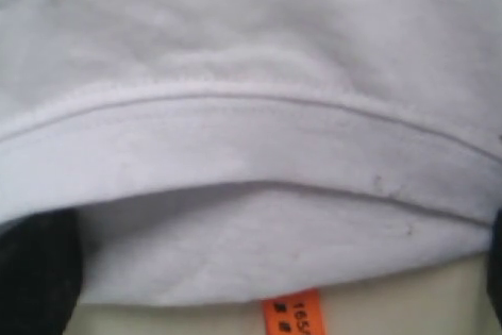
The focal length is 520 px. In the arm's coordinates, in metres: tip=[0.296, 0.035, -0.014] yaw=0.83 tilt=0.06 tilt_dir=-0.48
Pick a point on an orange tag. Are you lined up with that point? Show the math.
Orange tag: at (296, 331)
Spot straight below the gripper: (290, 247)
Offset right in the picture ≈ 0.001 m
Offset up in the picture ≈ -0.016 m
Picture right, in the arm's axes = (cos(yaw), sin(yaw)) = (cos(0.83), sin(0.83)) = (0.675, 0.738)
Picture up, in the arm's axes = (-sin(yaw), cos(yaw)) = (-0.738, 0.675)
Move = offset right × picture right + offset up × picture up = 0.001 × (0.675, 0.738) + (-0.016) × (-0.738, 0.675) = (0.012, -0.010) m
Goal = tip + move = (0.296, 0.035) + (0.012, -0.010) = (0.308, 0.025) m
Length of the move = √(0.012² + (-0.010)²) = 0.016 m
Lined up (within 0.02 m)? 0.016 < 0.02, so yes
